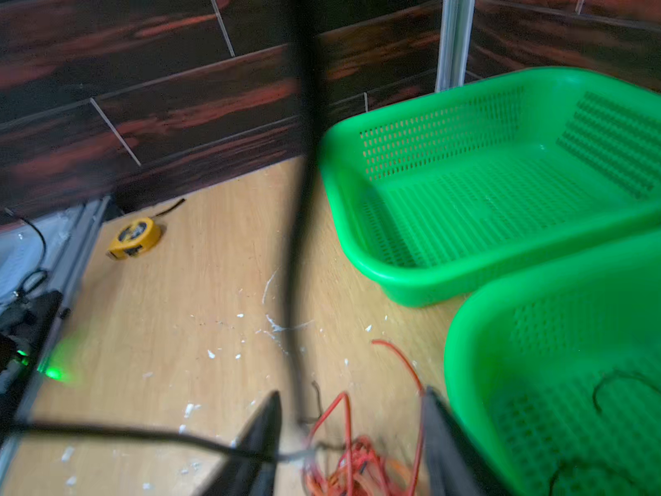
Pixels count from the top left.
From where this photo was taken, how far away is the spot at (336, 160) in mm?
355 mm
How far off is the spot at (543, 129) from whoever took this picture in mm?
386 mm
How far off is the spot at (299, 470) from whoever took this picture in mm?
222 mm
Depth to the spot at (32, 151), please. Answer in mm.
484 mm
